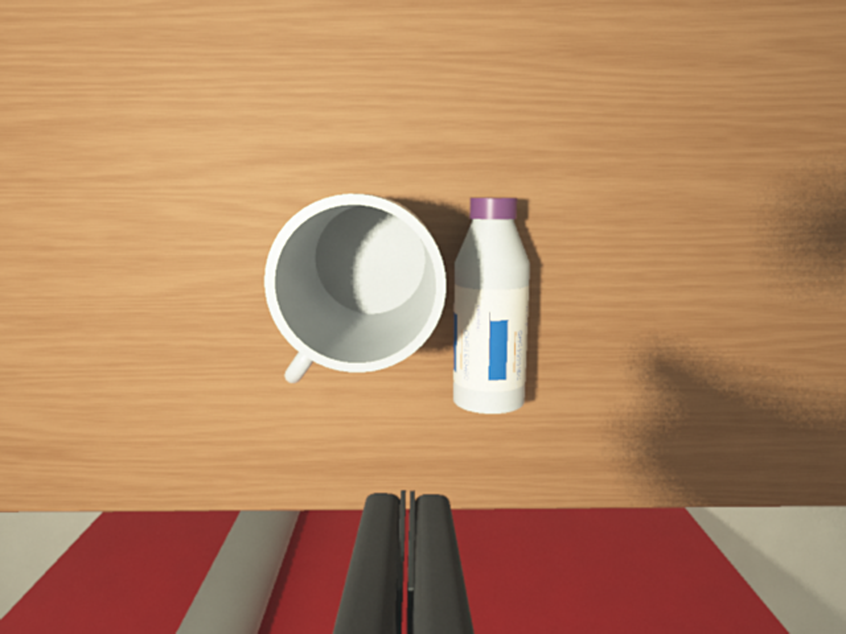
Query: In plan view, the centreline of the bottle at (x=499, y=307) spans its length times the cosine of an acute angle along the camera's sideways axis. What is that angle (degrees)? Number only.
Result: 90
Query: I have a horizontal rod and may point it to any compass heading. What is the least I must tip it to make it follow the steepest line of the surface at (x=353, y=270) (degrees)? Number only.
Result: 0
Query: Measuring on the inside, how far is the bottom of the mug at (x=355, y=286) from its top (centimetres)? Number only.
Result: 10.3
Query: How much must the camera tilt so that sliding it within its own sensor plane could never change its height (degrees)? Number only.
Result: 13
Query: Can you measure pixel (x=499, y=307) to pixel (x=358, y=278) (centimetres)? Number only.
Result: 10.3
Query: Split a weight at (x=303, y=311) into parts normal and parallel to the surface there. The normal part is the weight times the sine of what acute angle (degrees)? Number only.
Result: 2
